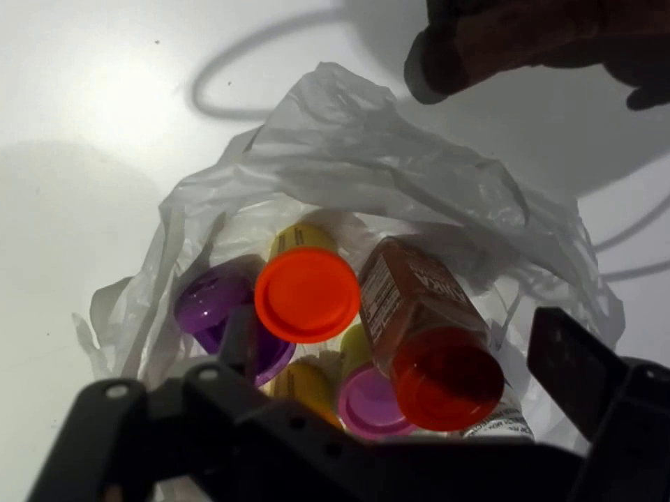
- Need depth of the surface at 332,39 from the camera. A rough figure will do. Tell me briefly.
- Close to 25cm.
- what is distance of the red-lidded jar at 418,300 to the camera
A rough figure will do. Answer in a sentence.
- The depth is 23cm.
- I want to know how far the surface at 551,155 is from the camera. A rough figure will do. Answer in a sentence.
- That's 29cm.
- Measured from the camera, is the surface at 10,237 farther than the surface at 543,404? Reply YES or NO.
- NO
